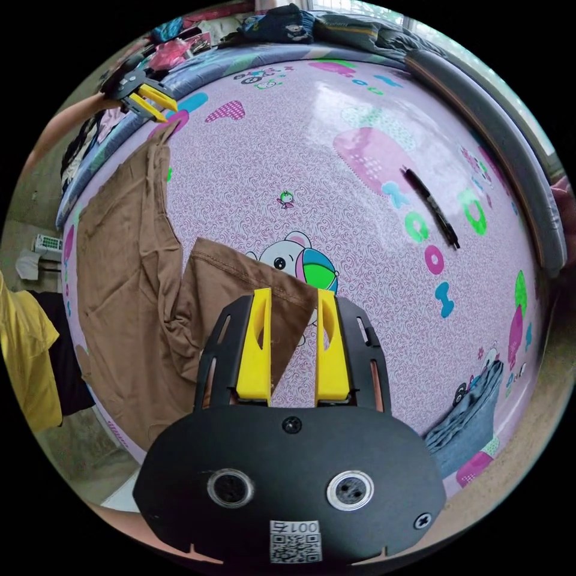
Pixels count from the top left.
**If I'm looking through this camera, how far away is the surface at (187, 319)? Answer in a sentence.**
Its depth is about 8 in.

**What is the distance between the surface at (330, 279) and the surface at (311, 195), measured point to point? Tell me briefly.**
Approximately 5 in.

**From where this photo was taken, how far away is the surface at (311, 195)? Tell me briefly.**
9 in.

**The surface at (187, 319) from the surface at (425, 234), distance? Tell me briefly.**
Close to 15 in.

